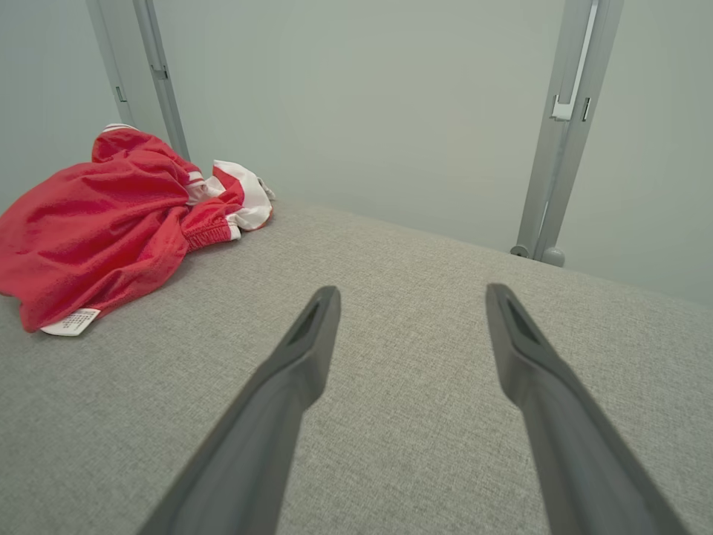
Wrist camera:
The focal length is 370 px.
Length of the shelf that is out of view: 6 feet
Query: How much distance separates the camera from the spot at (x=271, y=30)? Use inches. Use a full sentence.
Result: As far as I can tell, the spot at (x=271, y=30) is 30.6 inches from the camera.
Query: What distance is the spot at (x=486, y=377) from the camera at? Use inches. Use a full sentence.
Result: The estimated depth of the spot at (x=486, y=377) from the camera is 9.2 inches.
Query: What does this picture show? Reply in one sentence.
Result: A crumpled red and white garment lies on a grey fabric-like surface beside pale panels, with two grey gripper fingers reaching in from the bottom.
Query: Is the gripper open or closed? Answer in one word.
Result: Open
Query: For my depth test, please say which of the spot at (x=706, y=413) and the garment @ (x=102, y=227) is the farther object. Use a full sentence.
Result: Comparing how far the spot at (x=706, y=413) and the garment @ (x=102, y=227) are from the camera, the farther is the garment @ (x=102, y=227).
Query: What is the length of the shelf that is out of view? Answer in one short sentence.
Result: The shelf is 6 feet long.
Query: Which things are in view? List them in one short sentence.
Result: In view are a red and white garment with a white label, a grey surface, pale panels with metal frames and two gripper fingers.
